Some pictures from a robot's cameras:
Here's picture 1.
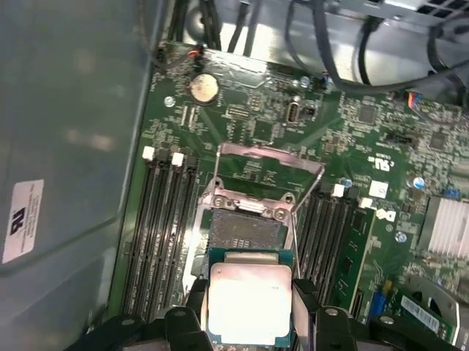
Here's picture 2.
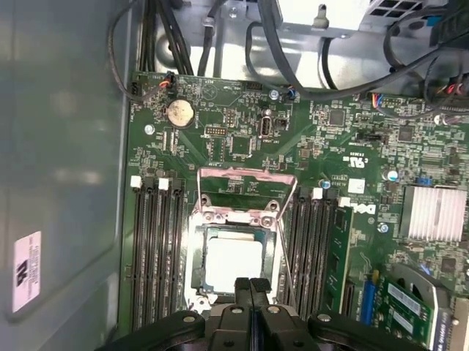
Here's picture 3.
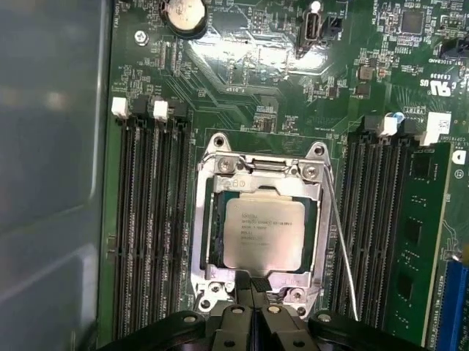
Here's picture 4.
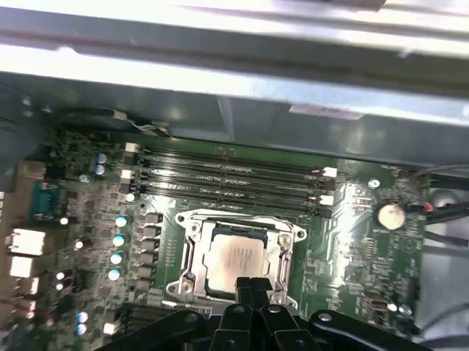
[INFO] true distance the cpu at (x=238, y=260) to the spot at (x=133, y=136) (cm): 13.1
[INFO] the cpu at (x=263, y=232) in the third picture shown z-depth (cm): 16.0
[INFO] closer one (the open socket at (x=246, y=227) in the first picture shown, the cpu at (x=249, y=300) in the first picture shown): cpu
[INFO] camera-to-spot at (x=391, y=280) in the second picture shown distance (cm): 21.4
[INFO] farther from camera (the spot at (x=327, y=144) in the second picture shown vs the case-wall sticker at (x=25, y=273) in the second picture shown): spot at (x=327, y=144) in the second picture shown
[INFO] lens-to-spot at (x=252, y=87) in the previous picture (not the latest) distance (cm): 16.2
